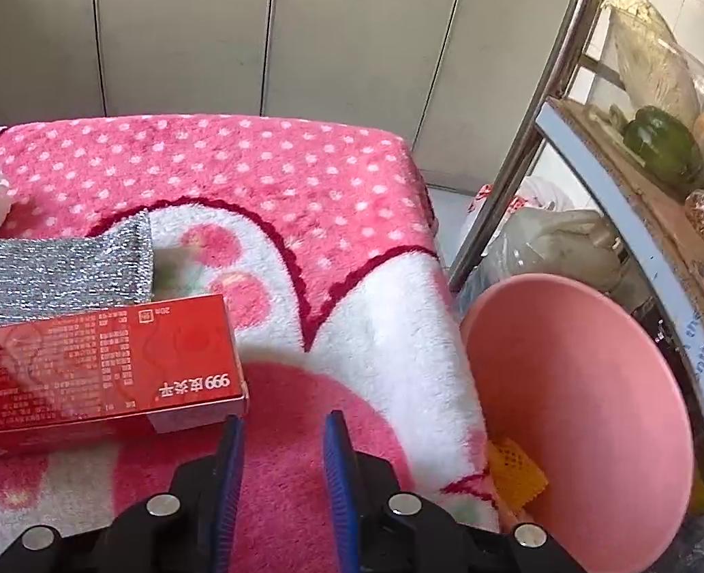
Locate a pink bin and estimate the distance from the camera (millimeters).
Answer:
(575, 428), 351 millimeters

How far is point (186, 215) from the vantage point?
0.21m

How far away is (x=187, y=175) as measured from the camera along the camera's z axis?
0.766ft

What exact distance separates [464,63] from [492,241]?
1.711 ft

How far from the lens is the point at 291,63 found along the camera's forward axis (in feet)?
2.82

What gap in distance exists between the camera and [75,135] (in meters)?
0.23

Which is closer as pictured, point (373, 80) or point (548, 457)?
point (548, 457)

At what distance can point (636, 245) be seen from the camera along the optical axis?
1.130 ft

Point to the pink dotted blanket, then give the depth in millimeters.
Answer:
(214, 175), 237 millimeters

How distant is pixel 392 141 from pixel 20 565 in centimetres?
30.1

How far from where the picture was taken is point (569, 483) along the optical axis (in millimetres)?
346

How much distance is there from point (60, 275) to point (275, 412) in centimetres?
12.0

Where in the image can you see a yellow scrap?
[517,472]

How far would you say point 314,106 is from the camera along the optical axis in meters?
0.95

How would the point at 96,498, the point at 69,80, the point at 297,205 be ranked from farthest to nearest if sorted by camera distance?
the point at 69,80
the point at 297,205
the point at 96,498

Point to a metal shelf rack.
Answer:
(691, 250)

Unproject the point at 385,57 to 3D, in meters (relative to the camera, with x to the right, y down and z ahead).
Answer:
(0.095, -0.527, 0.871)

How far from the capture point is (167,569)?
58mm

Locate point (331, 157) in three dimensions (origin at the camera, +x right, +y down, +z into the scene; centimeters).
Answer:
(-1.2, -8.4, 26.6)

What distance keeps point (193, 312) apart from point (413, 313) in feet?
0.32

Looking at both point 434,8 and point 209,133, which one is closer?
point 209,133

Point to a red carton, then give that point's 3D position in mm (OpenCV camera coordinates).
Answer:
(78, 373), at (-90, 28, 116)

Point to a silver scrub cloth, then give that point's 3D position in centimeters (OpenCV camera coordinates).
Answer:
(43,277), at (-14.4, -0.7, 16.0)
